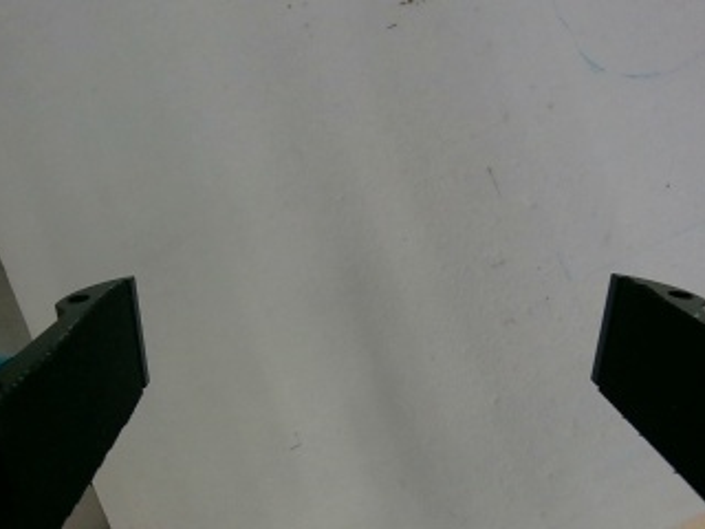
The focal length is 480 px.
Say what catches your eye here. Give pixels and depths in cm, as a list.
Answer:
- bare white table cover (346, 166): 23.0 cm

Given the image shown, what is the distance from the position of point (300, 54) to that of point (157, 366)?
0.167 m

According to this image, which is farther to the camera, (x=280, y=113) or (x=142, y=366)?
(x=280, y=113)

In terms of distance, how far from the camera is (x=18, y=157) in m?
0.224

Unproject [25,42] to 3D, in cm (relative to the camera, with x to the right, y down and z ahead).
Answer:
(-16.4, -11.1, 22.6)

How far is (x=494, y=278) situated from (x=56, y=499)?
20.0cm

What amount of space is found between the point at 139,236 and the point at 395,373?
139 mm

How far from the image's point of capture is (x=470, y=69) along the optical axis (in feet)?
0.767

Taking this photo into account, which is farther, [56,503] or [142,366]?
[142,366]

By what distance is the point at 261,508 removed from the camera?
0.734ft

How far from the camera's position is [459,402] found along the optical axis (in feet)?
0.749

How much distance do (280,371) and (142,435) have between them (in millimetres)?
74

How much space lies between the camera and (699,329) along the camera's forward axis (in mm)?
78

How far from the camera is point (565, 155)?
0.768 ft

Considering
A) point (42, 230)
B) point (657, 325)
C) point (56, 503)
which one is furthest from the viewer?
point (42, 230)

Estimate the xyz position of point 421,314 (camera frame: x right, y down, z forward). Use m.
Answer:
(0.032, 0.023, 0.229)

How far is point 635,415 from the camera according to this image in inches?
3.59

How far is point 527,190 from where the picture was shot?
23.3cm
